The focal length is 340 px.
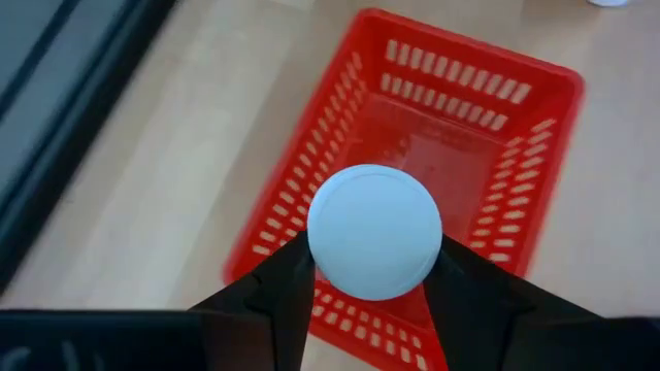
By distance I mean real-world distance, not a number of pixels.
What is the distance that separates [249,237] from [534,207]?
122mm

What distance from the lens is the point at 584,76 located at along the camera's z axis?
206mm

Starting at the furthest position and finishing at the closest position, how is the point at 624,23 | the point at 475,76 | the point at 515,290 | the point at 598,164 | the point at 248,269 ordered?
the point at 624,23
the point at 598,164
the point at 475,76
the point at 248,269
the point at 515,290

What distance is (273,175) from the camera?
14.8 cm

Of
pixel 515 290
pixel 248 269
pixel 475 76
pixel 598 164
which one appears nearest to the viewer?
pixel 515 290

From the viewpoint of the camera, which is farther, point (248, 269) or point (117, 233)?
point (117, 233)

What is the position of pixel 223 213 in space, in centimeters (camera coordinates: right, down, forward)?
(-6.7, 1.5, 20.2)

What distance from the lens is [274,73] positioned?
0.23 meters

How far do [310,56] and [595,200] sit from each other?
7.64 inches

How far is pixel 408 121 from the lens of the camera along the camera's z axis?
0.677 feet

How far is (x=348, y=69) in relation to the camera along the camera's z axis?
0.564 ft

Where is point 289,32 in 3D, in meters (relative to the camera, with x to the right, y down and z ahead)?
(-0.031, -0.109, 0.232)

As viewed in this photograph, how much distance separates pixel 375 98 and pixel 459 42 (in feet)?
0.21

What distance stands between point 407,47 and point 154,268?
191 millimetres

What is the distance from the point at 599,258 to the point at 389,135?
13.3 centimetres

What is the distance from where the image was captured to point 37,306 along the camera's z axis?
0.645ft

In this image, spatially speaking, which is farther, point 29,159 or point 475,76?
point 29,159

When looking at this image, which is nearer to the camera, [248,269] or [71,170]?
[248,269]

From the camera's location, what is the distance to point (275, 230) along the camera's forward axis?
0.16 metres

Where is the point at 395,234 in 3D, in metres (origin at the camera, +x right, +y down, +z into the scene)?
(0.016, 0.011, 0.084)

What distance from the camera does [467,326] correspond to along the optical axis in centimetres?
7.3

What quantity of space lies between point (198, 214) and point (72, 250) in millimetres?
81

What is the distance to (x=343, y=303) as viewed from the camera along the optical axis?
0.16m
